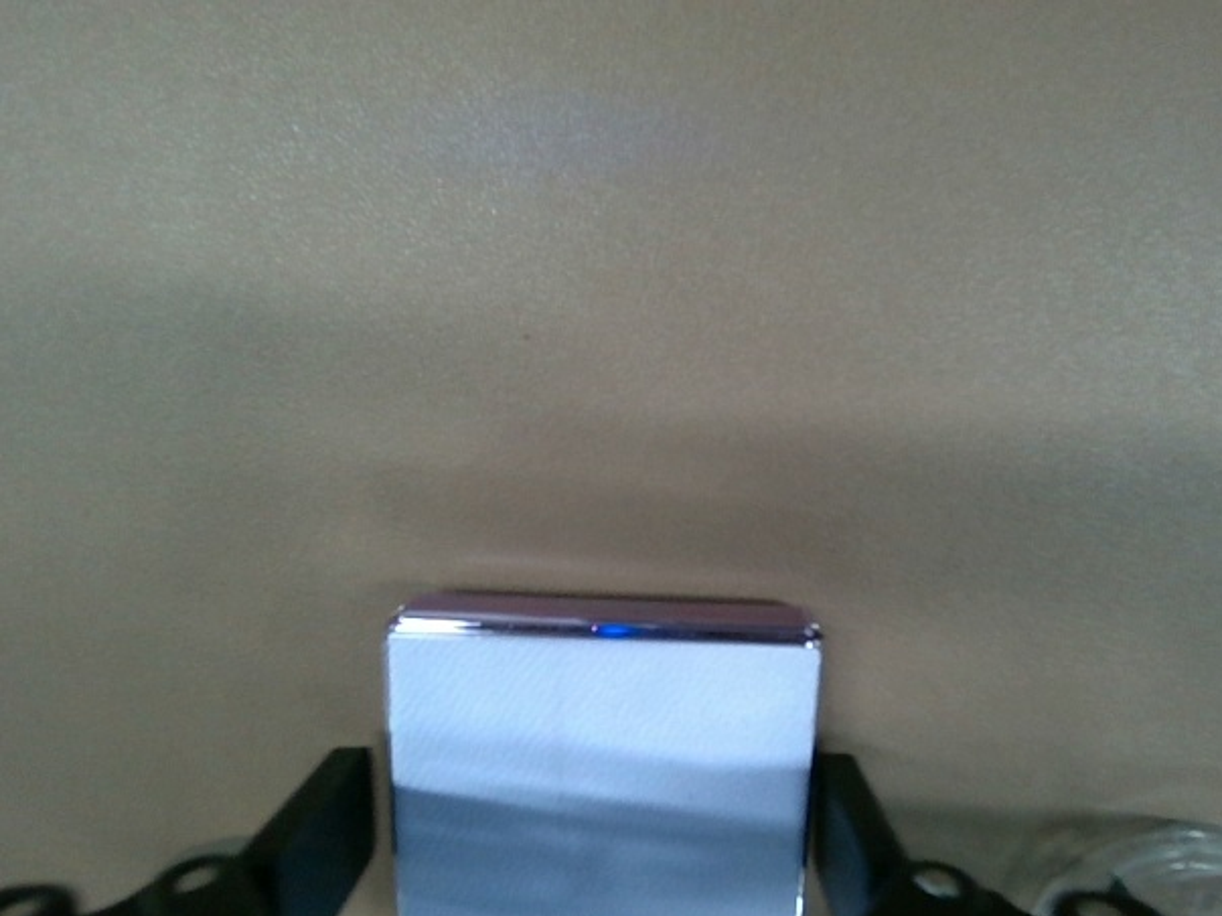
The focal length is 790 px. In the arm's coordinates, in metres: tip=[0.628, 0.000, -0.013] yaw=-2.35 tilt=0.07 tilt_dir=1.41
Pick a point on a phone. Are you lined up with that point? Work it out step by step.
Phone: pixel (604, 781)
Going straight down, the gripper lands at: (601, 775)
Error right in the image ≈ 0.004 m
Error up in the image ≈ 0.013 m
Image right, in the arm's axes = (cos(yaw), sin(yaw)) = (cos(-2.35), sin(-2.35)) = (-0.703, -0.711)
Image up, in the arm's axes = (-sin(yaw), cos(yaw)) = (0.711, -0.703)
Move = error right × image right + error up × image up = 0.004 × (-0.703, -0.711) + 0.013 × (0.711, -0.703) = (0.006, -0.012) m
New position = tip + move = (0.628, 0.000) + (0.006, -0.012) = (0.634, -0.012) m
Distance to move = √(0.006² + (-0.012)²) = 0.013 m
Lined up (within 0.02 m)? 0.013 < 0.02, so yes
